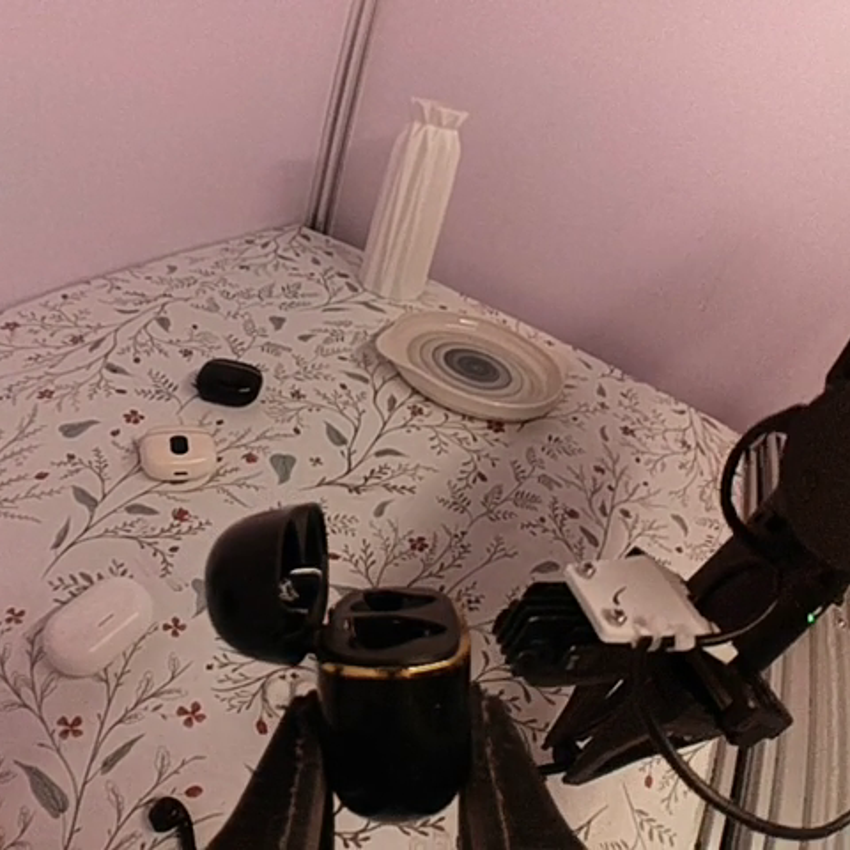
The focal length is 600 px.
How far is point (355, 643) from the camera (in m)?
0.078
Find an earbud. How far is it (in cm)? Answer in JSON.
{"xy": [170, 815], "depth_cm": 21.2}
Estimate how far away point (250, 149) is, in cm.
72.3
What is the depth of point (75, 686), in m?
0.257
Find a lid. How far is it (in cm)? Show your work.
Pixel: (268, 565)
Edges: (206, 583), (326, 583)
Apparent size = 326 - 206 = 120 px
Actual size: about 1.8 cm
Depth = focal length * actual size / apparent size = 600 * 1.8 / 120 = 9.0 cm
